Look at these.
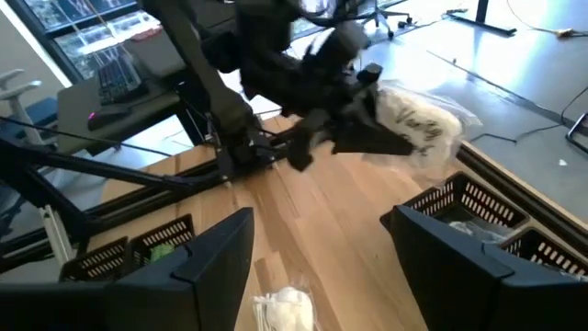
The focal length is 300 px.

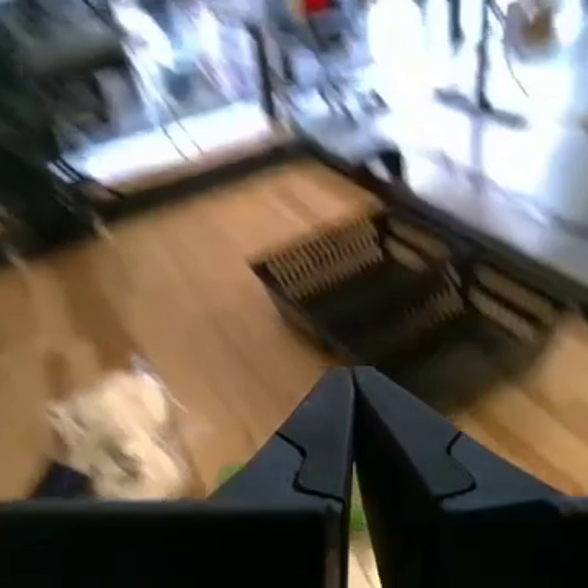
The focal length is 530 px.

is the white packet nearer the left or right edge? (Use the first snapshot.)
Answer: right
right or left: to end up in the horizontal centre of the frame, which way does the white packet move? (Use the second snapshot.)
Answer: right
